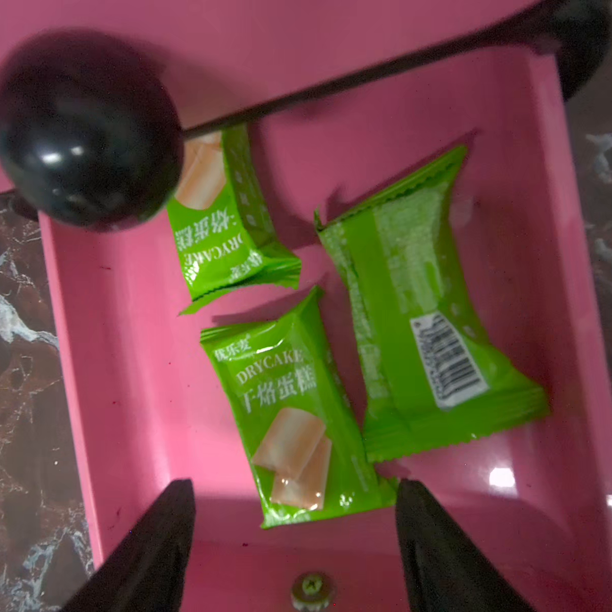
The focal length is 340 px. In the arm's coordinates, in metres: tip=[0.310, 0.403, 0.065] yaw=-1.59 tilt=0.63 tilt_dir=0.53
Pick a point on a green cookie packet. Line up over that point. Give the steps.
Green cookie packet: pixel (231, 251)
Where the gripper would land: (319, 465)
Gap right in the image ~ -0.029 m
Gap up in the image ~ 0.068 m
Image right, in the arm's axes = (cos(yaw), sin(yaw)) = (cos(-1.59), sin(-1.59)) = (-0.019, -1.000)
Image up, in the arm's axes = (-sin(yaw), cos(yaw)) = (1.000, -0.019)
Move = gap right * image right + gap up * image up = -0.029 * (-0.019, -1.000) + 0.068 * (1.000, -0.019) = (0.069, 0.028) m
Target = tip + move = (0.310, 0.403) + (0.069, 0.028) = (0.379, 0.431) m
Distance to move = sqrt(0.069**2 + 0.028**2) = 0.074 m
Already lined up (within 0.02 m)? 0.074 >= 0.02, so no
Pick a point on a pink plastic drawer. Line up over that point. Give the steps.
Pink plastic drawer: pixel (530, 487)
Where the gripper would land: (319, 465)
Gap right in the image ~ 0.064 m
Gap up in the image ~ -0.002 m
Image right, in the arm's axes = (cos(yaw), sin(yaw)) = (cos(-1.59), sin(-1.59)) = (-0.019, -1.000)
Image up, in the arm's axes = (-sin(yaw), cos(yaw)) = (1.000, -0.019)
Move = gap right * image right + gap up * image up = 0.064 * (-0.019, -1.000) + (-0.002) * (1.000, -0.019) = (-0.003, -0.064) m
Target = tip + move = (0.310, 0.403) + (-0.003, -0.064) = (0.307, 0.339) m
Distance to move = sqrt((-0.003)**2 + (-0.064)**2) = 0.064 m
Already lined up (within 0.02 m)? 0.064 >= 0.02, so no
